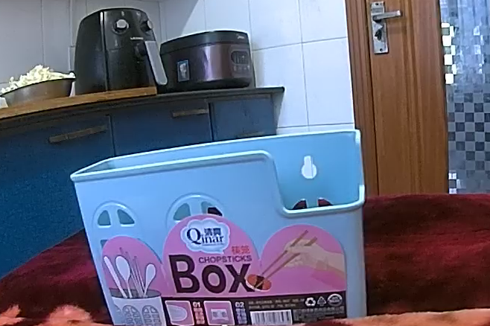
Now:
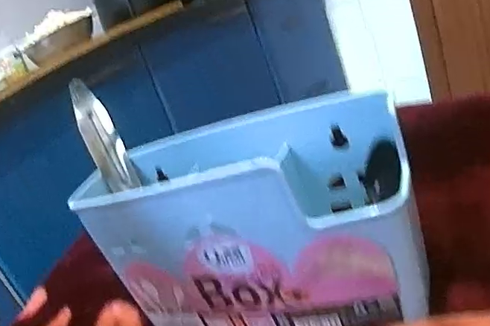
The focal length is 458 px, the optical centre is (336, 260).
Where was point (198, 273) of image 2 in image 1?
[175, 251]
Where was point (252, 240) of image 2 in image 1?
[232, 221]
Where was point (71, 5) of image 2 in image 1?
[55, 66]
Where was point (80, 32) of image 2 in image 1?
[60, 90]
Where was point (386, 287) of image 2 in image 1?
[336, 283]
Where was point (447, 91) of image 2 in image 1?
hidden
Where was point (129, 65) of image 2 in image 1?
[97, 133]
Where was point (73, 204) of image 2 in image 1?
[75, 176]
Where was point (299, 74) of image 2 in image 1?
hidden
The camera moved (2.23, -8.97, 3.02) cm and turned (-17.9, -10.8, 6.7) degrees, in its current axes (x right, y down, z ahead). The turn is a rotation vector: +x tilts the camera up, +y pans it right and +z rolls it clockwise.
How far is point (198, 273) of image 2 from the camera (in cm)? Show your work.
Match in image 1: (175, 251)
Lens distortion: too large to triangulate
Depth ~ 24.1 cm
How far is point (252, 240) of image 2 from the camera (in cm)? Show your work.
Match in image 1: (232, 221)
Lens distortion: small
With the camera's turn undone = (232, 221) rotated by (17.9, 10.8, -6.7) degrees = (303, 79)
Parallax in y = 79 - 240 = -161 px
Pixels from centre = 79 - 260 = -181 px
Depth = (focal length * move down - pixels from centre * move ahead) / parallax = (458 * (-8.97) - (-181) * 3.02) / (-161) = (-4108.26 - (-546.62)) / (-161) = -3561.64 / (-161) = 22.1 cm
